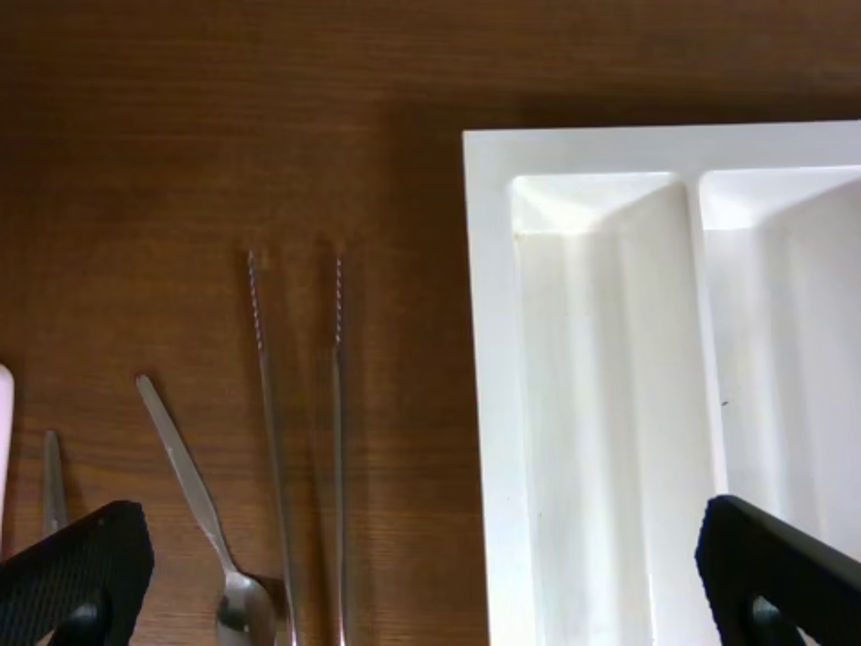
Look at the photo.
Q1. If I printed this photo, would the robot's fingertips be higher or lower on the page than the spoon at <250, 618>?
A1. Higher

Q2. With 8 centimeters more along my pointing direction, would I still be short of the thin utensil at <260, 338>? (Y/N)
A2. Y

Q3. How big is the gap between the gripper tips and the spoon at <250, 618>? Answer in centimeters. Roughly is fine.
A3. About 20 centimeters

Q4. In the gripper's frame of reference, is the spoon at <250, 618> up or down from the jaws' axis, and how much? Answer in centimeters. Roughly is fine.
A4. Down by 16 centimeters

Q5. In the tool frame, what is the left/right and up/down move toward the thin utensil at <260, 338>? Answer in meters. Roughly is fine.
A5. Left by 0.08 meters / down by 0.05 meters

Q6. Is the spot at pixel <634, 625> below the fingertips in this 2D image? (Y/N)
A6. Y

